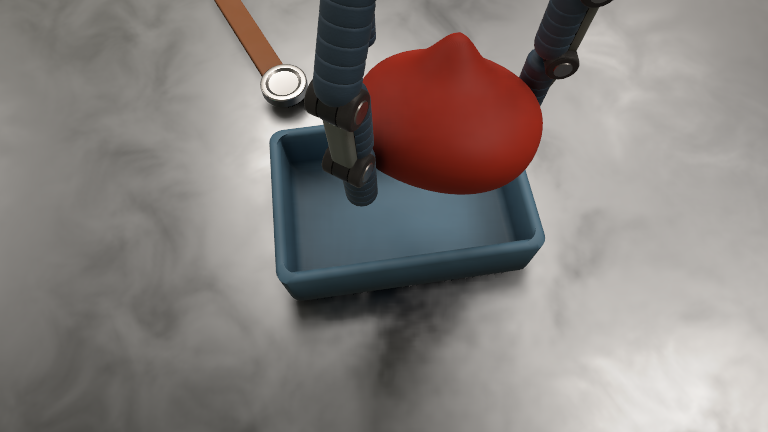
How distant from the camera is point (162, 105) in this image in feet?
1.42

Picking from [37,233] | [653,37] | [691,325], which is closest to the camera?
[691,325]

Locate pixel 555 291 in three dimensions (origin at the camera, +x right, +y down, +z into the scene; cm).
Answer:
(12.6, 5.6, 35.8)

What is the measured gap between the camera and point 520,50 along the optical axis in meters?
0.45

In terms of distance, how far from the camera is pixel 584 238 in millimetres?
375

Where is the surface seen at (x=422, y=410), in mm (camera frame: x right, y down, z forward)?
(26, 130, 327)

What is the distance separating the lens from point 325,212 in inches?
14.92

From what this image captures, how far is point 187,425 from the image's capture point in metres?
0.33

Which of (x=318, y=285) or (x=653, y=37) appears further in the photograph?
(x=653, y=37)

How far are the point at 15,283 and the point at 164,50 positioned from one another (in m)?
0.24

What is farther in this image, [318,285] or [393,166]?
[318,285]

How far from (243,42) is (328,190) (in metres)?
0.18

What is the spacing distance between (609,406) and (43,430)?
0.38m

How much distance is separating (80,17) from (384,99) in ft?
1.40

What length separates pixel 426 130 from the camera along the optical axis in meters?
0.20

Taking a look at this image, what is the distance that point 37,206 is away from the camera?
0.40 meters

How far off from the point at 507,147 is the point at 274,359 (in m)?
0.23

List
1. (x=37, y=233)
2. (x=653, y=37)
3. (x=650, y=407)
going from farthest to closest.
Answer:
(x=653, y=37)
(x=37, y=233)
(x=650, y=407)

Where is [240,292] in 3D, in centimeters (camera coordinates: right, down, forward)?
(-10.7, 5.7, 36.2)

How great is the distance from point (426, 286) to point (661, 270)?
17.6 cm

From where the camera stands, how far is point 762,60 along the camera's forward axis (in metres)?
0.44

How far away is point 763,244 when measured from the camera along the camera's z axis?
37.0cm

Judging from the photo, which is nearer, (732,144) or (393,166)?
(393,166)
